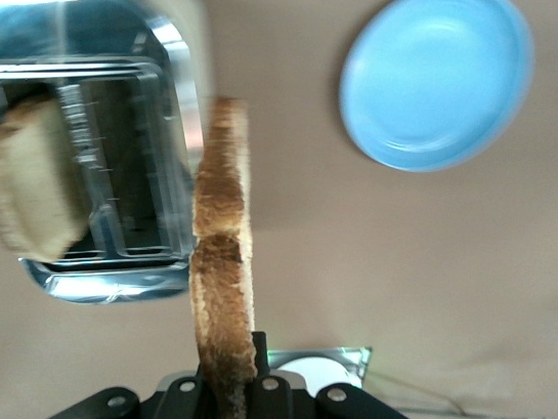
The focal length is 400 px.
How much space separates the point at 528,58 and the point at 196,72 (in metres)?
0.391

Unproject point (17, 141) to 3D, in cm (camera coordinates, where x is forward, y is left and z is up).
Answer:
(23.3, 15.9, 4.1)

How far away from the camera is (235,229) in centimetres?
12.9

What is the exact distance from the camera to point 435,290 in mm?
630

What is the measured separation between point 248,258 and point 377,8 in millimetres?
362

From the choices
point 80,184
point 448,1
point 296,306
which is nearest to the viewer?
point 80,184

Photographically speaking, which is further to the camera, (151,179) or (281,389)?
(151,179)

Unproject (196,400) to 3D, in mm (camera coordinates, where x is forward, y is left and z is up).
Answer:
(110, 23, -53)

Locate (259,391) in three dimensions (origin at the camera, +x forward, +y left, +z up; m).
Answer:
(0.114, 0.006, -0.052)

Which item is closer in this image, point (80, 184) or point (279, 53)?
point (80, 184)

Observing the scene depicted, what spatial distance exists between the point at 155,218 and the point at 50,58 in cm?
14.3

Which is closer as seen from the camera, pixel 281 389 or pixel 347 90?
pixel 281 389

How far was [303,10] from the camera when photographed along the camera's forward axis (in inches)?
15.60

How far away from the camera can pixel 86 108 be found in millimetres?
250

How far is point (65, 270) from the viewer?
0.313 metres

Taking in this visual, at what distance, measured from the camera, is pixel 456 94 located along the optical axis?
0.454m

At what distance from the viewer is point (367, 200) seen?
0.526 m

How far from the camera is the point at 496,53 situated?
1.414ft

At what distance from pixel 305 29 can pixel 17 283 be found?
1.657 feet

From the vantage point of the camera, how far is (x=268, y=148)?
47.2 centimetres

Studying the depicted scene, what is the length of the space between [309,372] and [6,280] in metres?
0.482

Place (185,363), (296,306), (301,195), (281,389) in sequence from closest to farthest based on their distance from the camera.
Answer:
(281,389) < (301,195) < (296,306) < (185,363)

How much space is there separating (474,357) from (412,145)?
0.472 meters
